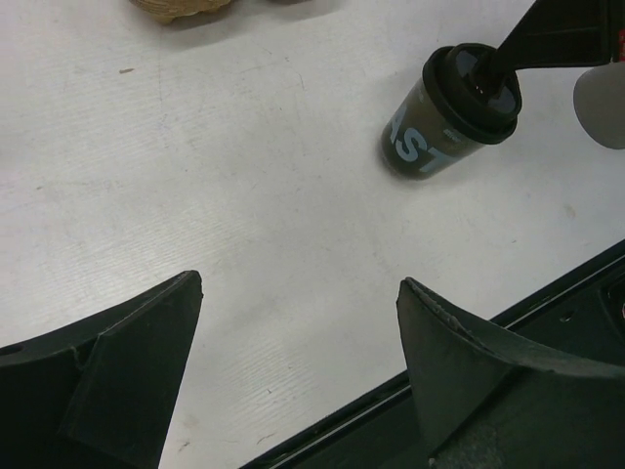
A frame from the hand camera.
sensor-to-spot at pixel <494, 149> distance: 41.7cm
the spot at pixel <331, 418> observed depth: 33.0cm
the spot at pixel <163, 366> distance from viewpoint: 11.4cm
